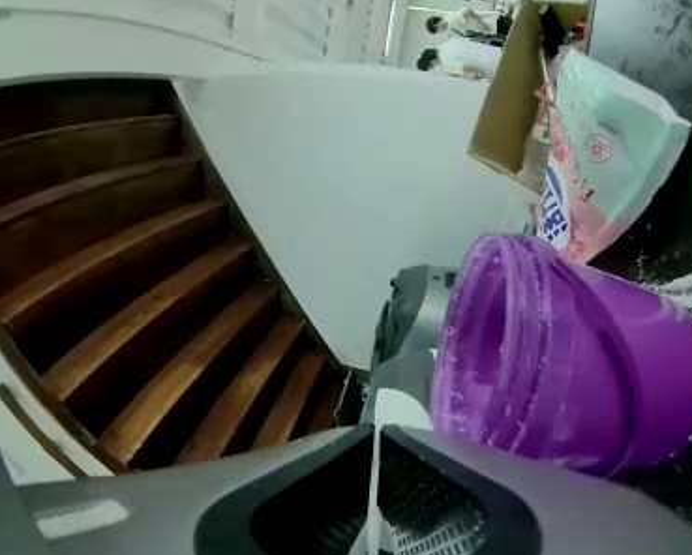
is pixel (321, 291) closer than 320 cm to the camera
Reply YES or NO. YES
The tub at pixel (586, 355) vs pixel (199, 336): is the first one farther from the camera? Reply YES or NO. NO
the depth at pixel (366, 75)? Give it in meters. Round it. roughly 1.15 m
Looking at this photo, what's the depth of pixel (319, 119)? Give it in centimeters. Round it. roughly 127 cm
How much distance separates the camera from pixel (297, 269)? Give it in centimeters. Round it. roughly 163 cm
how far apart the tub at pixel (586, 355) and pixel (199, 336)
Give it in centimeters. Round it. roughly 137 cm
